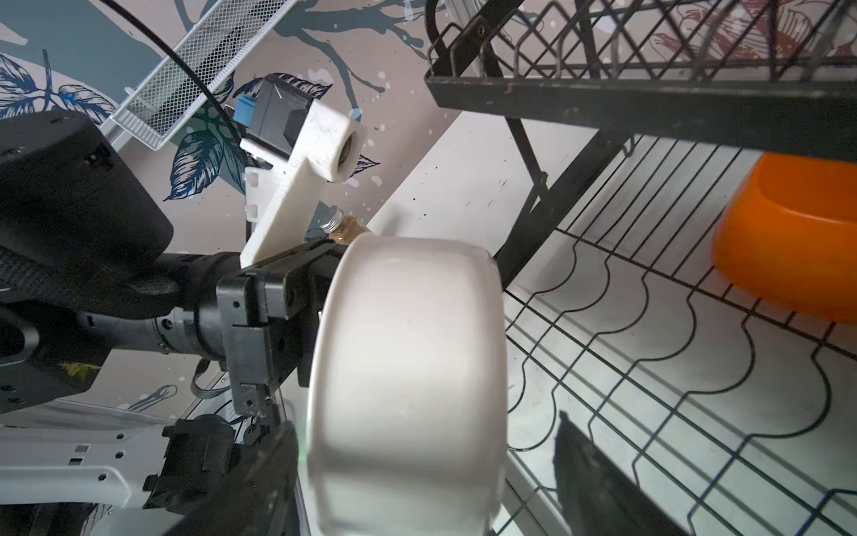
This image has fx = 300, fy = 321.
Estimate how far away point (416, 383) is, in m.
0.082
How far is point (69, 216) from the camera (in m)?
0.123
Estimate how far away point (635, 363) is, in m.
0.247
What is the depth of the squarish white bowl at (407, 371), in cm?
8.2
